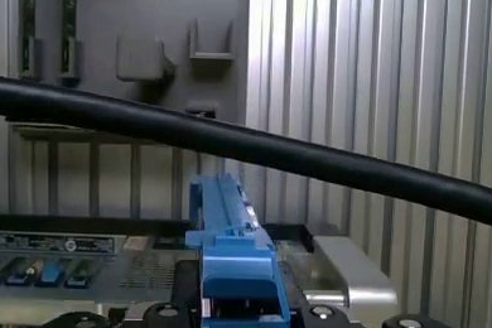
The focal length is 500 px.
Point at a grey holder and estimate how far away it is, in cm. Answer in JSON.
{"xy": [131, 13], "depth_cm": 44.9}
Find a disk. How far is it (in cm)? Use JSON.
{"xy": [236, 265], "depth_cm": 12.0}
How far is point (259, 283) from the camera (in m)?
0.116
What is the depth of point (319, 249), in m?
0.387
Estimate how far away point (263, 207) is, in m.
0.470
